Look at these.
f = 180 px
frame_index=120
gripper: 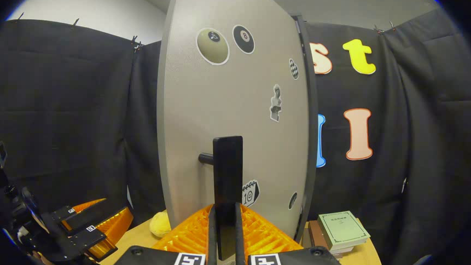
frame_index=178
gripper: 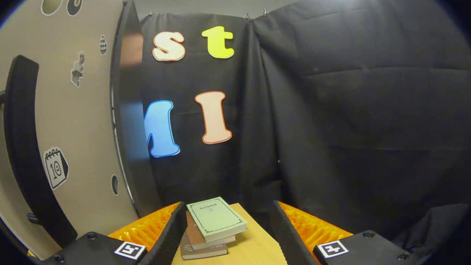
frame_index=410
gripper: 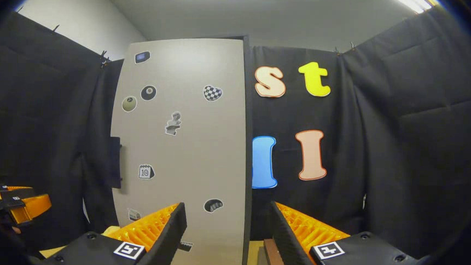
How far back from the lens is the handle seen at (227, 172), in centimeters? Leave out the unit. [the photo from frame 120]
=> 13.0
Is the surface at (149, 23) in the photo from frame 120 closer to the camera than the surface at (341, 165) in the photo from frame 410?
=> nope
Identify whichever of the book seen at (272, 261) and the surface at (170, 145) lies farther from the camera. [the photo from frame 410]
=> book seen at (272, 261)
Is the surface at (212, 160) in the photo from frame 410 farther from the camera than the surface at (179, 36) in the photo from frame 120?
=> yep
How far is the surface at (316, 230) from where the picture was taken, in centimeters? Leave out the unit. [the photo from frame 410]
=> 9.0
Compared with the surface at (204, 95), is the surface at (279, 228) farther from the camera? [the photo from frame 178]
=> nope
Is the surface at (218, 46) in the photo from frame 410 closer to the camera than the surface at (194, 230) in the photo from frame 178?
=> yep
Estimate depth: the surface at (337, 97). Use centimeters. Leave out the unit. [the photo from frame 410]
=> 93.6
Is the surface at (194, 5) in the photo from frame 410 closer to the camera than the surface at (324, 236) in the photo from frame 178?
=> nope
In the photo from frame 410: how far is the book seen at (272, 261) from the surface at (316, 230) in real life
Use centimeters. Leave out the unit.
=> 63.3
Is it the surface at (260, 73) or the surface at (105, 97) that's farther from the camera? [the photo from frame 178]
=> surface at (260, 73)
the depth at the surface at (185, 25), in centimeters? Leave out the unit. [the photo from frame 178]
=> 84.7
